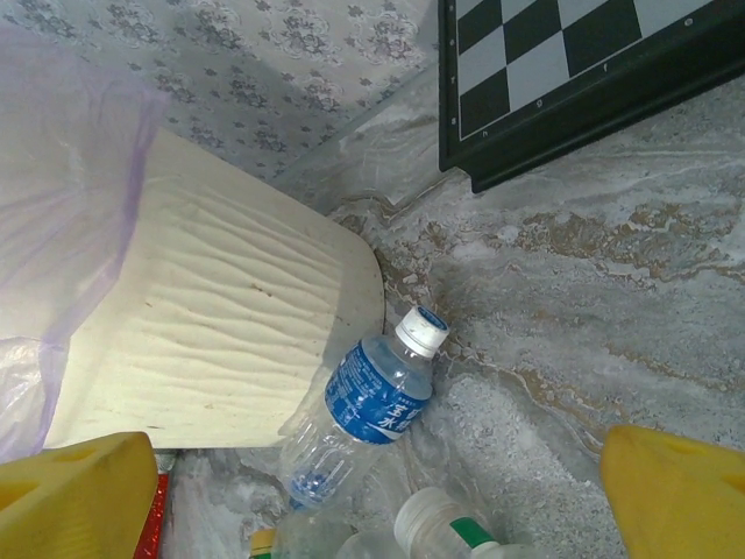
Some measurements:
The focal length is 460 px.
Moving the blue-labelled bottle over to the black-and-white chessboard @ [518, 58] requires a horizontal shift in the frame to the right.
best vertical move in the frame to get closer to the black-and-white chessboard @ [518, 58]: up
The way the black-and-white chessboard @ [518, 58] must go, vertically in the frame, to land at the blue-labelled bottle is down.
